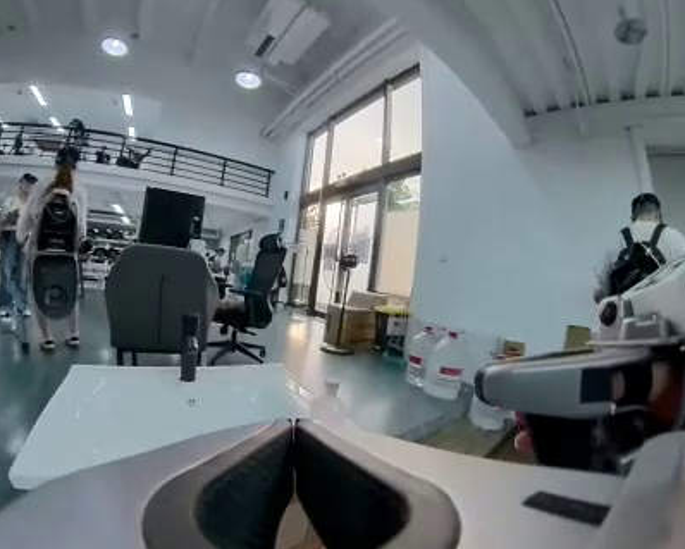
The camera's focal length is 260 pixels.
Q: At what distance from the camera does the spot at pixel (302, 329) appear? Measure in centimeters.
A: approximately 366.7 centimeters
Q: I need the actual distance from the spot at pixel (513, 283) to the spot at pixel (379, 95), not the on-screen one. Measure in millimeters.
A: approximately 3951 millimeters
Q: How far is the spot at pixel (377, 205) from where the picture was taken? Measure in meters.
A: approximately 4.114 meters
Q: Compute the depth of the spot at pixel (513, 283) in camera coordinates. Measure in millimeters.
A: approximately 2302 millimeters
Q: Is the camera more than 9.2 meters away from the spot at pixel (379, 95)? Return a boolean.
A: false
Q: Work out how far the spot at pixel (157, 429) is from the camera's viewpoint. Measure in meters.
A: approximately 0.339 meters
